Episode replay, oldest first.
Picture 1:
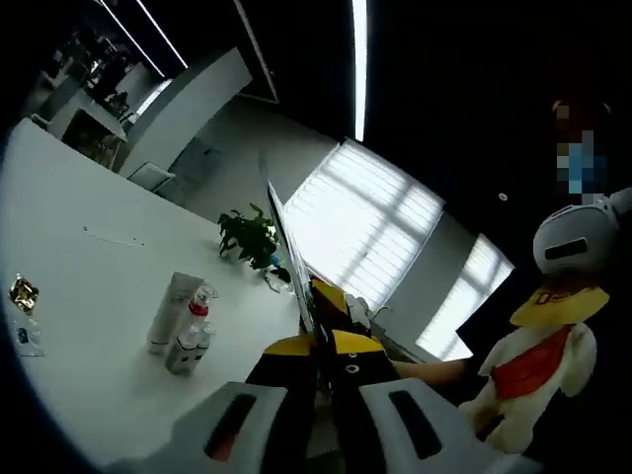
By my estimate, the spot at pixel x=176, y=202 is 283 cm from the camera.
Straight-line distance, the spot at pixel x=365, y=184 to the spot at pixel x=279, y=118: 180 cm.
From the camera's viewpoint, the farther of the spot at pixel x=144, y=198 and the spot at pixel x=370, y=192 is the spot at pixel x=370, y=192.
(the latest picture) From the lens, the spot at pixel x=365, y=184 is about 275 cm away.
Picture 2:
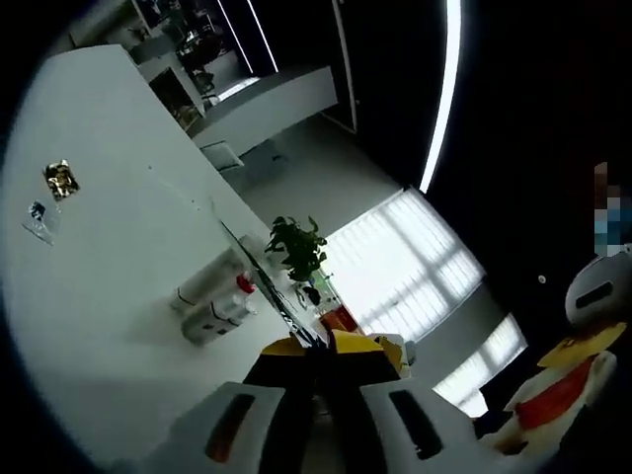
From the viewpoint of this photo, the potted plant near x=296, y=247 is 106 cm away.
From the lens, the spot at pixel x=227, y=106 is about 229 cm away.
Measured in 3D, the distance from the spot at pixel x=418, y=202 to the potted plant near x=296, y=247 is 242 cm.
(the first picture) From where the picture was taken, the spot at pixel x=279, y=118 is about 302 cm away.
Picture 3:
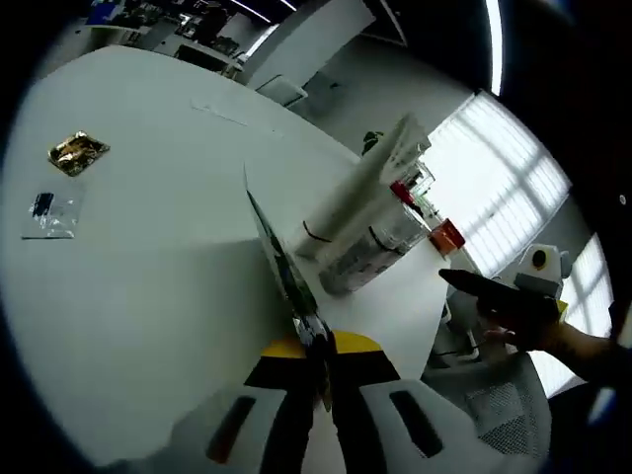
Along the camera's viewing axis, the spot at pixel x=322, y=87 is 286 cm out.
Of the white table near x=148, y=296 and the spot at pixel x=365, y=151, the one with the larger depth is the spot at pixel x=365, y=151.
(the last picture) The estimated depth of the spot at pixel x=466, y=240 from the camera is 194 cm.
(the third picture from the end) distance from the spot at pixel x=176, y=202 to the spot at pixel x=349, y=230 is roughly 280 cm
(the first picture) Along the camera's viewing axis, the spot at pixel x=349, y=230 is 264 cm out.
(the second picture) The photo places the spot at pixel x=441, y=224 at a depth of 262 cm.
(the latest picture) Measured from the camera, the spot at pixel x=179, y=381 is 8 cm away.
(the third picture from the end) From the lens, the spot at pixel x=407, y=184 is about 270 cm away.
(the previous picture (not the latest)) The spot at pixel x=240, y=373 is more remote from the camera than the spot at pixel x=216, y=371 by 5 cm.
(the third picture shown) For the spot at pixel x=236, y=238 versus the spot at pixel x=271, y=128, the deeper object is the spot at pixel x=271, y=128.
